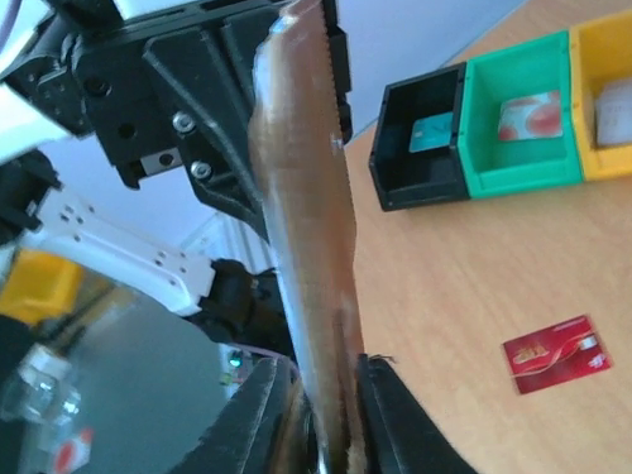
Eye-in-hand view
- Estimate how far from the lens the surface at (577, 254) is. [inches] No need to be exact.
- 20 inches
- Is it the surface at (278, 8) or the surface at (369, 312) that's farther from the camera?
- the surface at (369, 312)
- Camera-to-surface at (224, 278) range in inches? No need to be exact.
- 23 inches
- which one closer to camera, the surface at (506, 68) or the surface at (512, 329)?
- the surface at (512, 329)
- Say the depth of the surface at (362, 43). [inches] No need to be exact.
- 31 inches
